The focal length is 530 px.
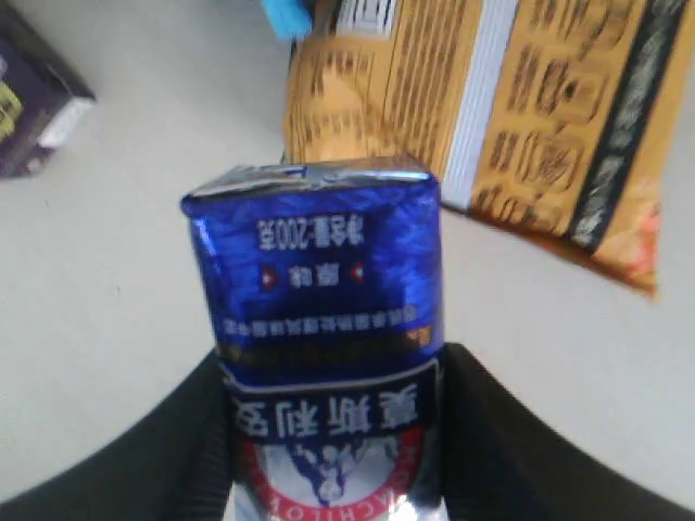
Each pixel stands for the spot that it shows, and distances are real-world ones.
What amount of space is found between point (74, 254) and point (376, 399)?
218mm

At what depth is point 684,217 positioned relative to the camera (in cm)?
21.8

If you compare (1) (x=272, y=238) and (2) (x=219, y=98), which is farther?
(2) (x=219, y=98)

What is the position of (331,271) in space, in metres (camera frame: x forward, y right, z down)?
(0.079, -0.002, 0.005)

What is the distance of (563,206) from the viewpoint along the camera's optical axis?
0.176m

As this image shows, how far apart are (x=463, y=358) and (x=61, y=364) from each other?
0.783 feet

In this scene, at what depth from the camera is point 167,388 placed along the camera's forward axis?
26.1cm

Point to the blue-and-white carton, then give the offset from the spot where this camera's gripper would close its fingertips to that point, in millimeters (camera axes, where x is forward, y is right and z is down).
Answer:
[324,327], offset (-38, -3, -18)

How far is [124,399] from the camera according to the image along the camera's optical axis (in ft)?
0.870

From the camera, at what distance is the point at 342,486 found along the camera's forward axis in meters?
0.084

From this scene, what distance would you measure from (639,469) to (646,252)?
0.397 feet

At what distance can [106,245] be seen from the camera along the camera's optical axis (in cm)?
25.5

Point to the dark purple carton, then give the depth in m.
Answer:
(33,103), 0.214 m

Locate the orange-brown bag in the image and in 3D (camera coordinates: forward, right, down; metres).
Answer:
(521, 121), at (0.174, 0.057, -0.037)

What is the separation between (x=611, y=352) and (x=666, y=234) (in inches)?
2.11

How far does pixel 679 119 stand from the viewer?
0.212 m

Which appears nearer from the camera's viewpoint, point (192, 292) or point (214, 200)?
point (214, 200)

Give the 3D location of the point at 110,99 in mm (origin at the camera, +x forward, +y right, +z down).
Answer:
(243, -106, -62)

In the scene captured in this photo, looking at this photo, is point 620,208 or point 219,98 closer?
point 620,208

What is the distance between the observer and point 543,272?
0.229 m
